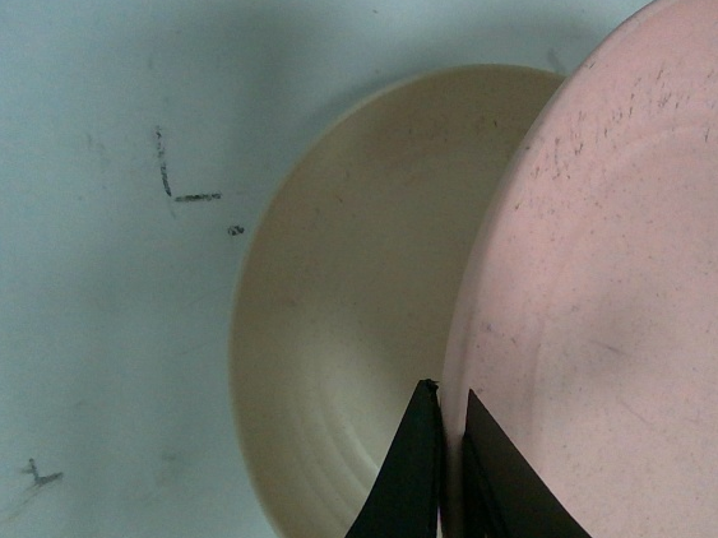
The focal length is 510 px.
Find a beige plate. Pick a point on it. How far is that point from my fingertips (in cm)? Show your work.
Where the fingertips would meet: at (431, 386), depth ≈ 10.2 cm
Beige plate: at (356, 261), depth ≈ 19.2 cm
Forward = object depth - fingertip depth = 19.2 - 10.2 = 9.0 cm
Right of the fingertips ≈ -2.0 cm
Down from the fingertips ≈ -2.8 cm
Straight-line distance = √(forward² + right² + down²) = √(9.0² + (-2.0)² + (-2.8)²) = 9.6 cm
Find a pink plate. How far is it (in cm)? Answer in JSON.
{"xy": [622, 335], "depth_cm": 13.5}
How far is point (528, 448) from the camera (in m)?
0.122
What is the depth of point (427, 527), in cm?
6.5
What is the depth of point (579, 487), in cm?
12.8
